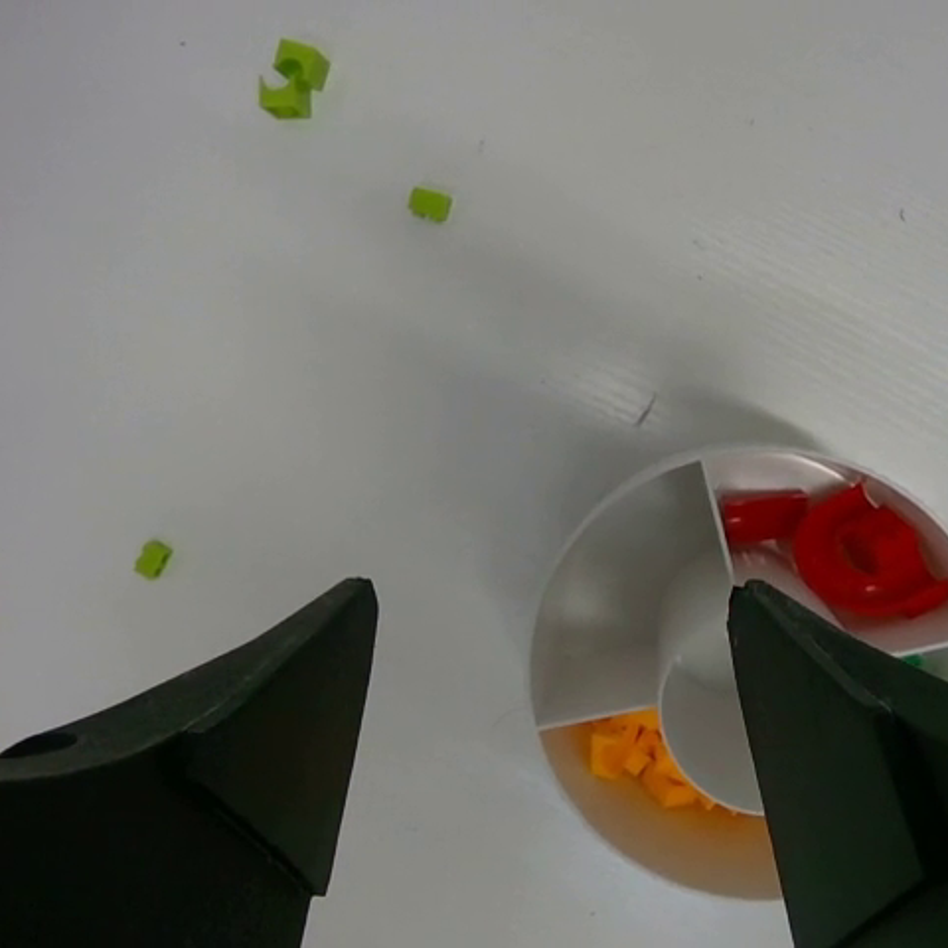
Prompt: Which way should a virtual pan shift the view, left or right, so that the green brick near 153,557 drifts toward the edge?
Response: Right.

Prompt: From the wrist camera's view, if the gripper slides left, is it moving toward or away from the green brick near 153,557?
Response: Toward.

